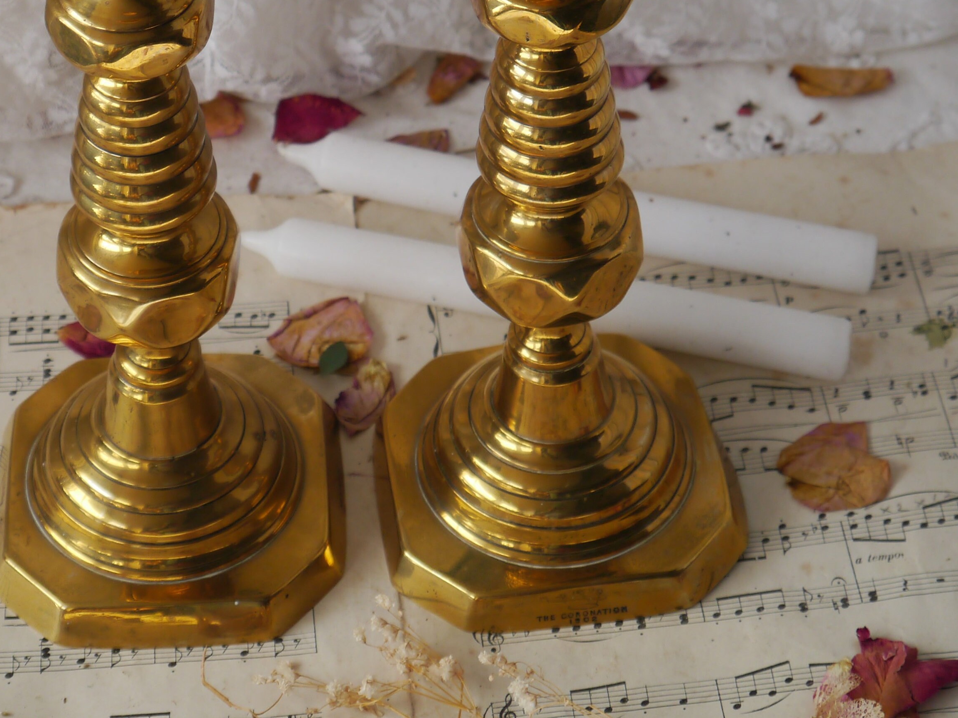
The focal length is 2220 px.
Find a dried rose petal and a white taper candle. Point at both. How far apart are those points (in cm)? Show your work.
Dried rose petal: pixel (835, 468), depth ≈ 65.9 cm
White taper candle: pixel (629, 317), depth ≈ 69.2 cm
Offset in the image plane ≈ 7.0 cm
Depth offset = 69.2 - 65.9 = 3.3 cm
Total distance = sqrt(offset in the image plane^2 + depth offset^2) = sqrt(7.0^2 + 3.3^2) = 7.7 cm
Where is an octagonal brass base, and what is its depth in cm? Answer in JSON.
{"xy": [554, 587], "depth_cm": 62.0}
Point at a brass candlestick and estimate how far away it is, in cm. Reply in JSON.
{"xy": [550, 234], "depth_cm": 58.1}
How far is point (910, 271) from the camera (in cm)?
71.4
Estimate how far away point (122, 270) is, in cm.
58.3
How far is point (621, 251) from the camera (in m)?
0.59
